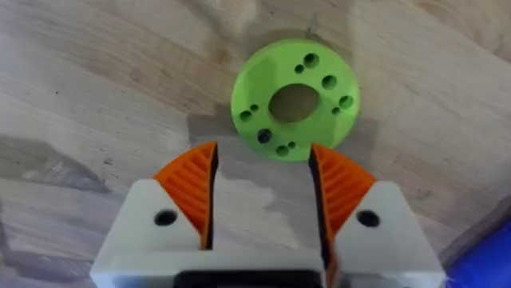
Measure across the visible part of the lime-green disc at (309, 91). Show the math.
Physical size ≈ 8.5 cm
Edges: (236, 125), (352, 72)
Apparent size = √((352 − 236)² + (125 − 72)²) = 128 px
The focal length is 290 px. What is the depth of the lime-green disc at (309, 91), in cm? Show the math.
Distance = focal length × physical size ÷ apparent size = 290 × 8.5 ÷ 128 = 19.3 cm
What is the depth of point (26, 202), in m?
0.27
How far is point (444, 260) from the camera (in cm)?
30.8
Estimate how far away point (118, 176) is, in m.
0.25
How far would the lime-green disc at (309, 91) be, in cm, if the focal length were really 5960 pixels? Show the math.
Distance = focal length × physical size ÷ apparent size = 5960 × 8.5 ÷ 128 = 395.8 cm
